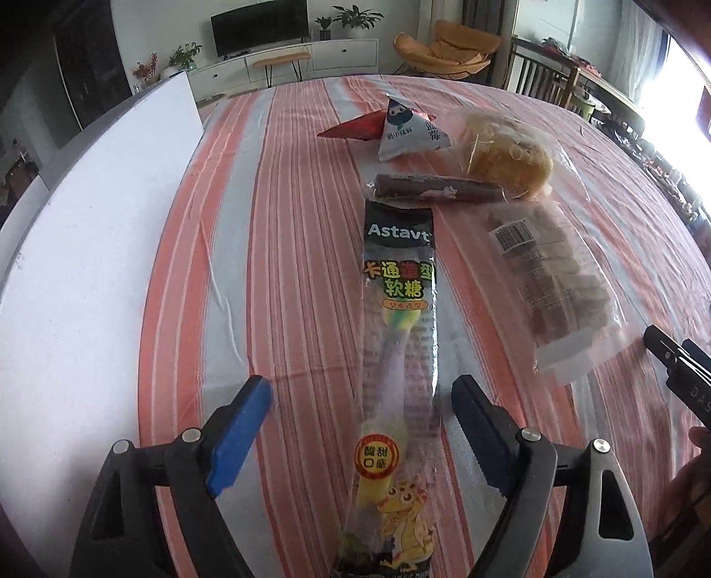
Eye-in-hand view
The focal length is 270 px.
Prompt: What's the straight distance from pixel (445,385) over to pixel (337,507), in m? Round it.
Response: 0.07 meters

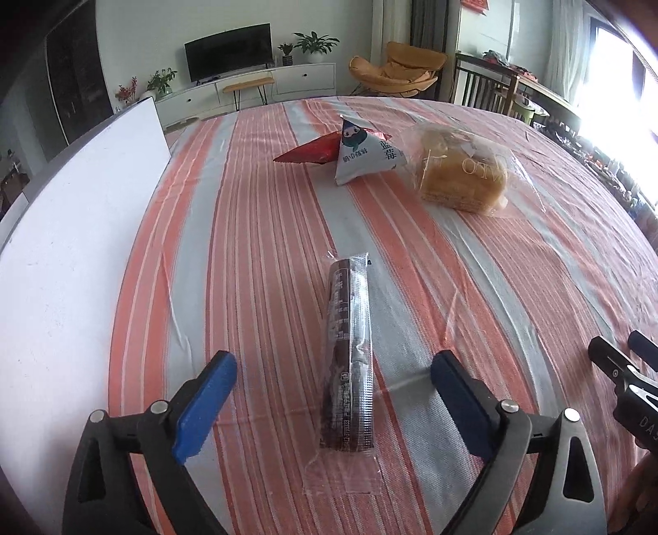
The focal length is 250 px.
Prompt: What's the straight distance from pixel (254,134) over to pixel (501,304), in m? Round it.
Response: 0.33 meters

